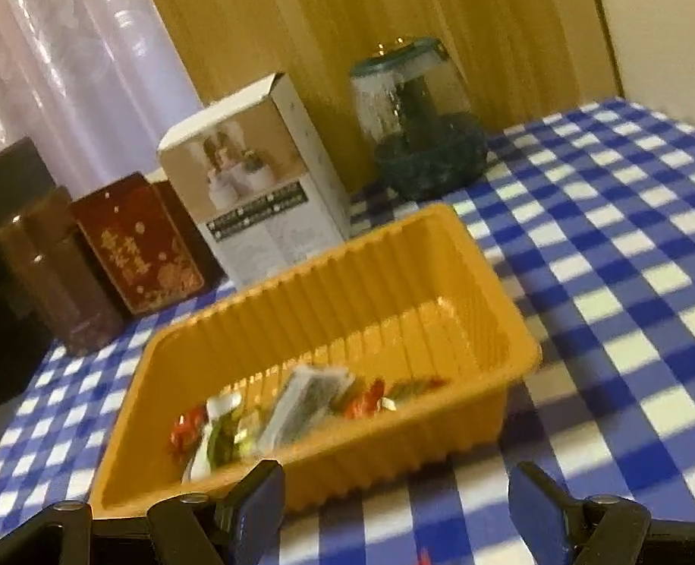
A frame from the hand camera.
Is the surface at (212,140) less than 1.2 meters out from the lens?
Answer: Yes
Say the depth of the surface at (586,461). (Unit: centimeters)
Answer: 26.4 centimeters
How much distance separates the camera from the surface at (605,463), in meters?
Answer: 0.258 meters
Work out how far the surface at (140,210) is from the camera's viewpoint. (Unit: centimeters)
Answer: 60.9 centimeters
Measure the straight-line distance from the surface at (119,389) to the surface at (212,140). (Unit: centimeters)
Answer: 26.9 centimeters
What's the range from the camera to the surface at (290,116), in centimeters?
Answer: 56.6 centimeters
